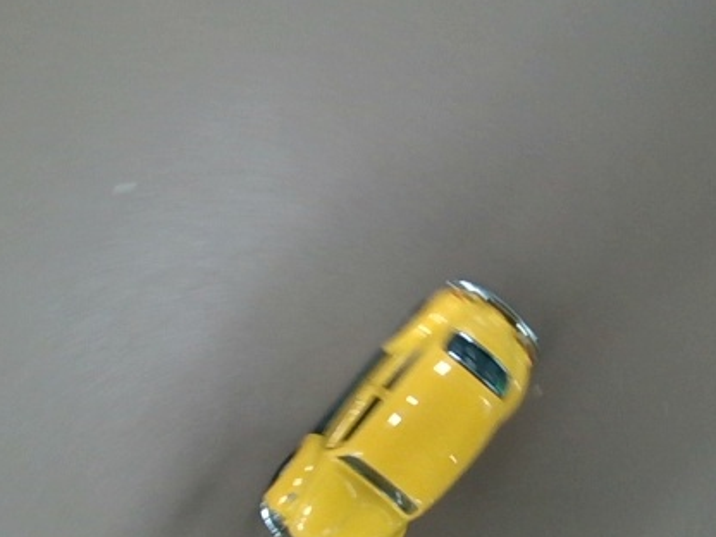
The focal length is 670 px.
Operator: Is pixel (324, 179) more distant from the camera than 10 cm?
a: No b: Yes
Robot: b
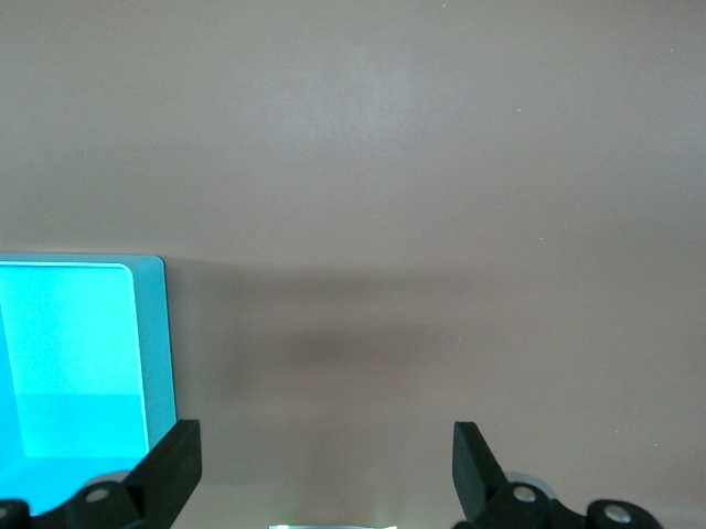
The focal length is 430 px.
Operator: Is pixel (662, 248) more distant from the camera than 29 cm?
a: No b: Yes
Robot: b
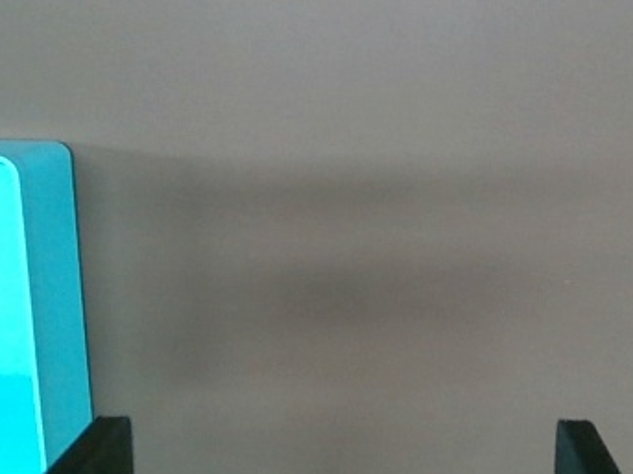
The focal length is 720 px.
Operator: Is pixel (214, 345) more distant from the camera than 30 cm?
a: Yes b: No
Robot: a
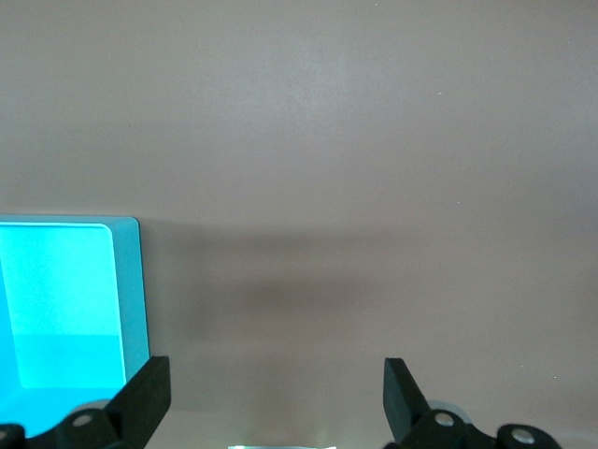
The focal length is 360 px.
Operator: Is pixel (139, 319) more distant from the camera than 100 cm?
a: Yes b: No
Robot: b
